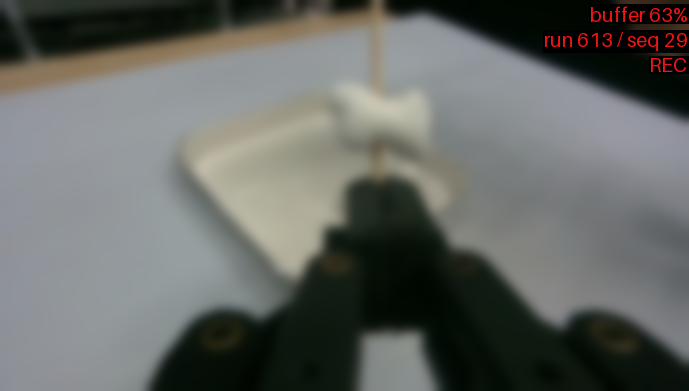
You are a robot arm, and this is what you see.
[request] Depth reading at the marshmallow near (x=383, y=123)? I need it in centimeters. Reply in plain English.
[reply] In this image, the depth of the marshmallow near (x=383, y=123) is roughly 12.2 centimetres.
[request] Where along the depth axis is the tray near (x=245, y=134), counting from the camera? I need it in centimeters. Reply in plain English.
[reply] The tray near (x=245, y=134) lies at roughly 26.2 centimetres from the camera.
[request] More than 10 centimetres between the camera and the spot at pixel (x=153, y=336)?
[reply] yes
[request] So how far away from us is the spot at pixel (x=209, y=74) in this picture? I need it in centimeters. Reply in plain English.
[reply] The picture puts the spot at pixel (x=209, y=74) at a depth of 33.1 centimetres.
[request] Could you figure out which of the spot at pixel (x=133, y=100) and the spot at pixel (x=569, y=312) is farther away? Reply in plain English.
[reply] Of the spot at pixel (x=133, y=100) and the spot at pixel (x=569, y=312), the more distant from the viewpoint is the spot at pixel (x=133, y=100).
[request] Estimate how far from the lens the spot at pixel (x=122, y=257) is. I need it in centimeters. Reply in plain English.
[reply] Measured from the camera, the spot at pixel (x=122, y=257) is 18.2 centimetres away.
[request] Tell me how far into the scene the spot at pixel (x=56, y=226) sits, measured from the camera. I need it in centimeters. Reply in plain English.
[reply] The distance between the lens and the spot at pixel (x=56, y=226) is 19.0 centimetres.
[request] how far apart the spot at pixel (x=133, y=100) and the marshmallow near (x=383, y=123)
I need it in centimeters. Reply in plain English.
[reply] A string stretched from the spot at pixel (x=133, y=100) to the marshmallow near (x=383, y=123) would measure 25.1 centimetres.
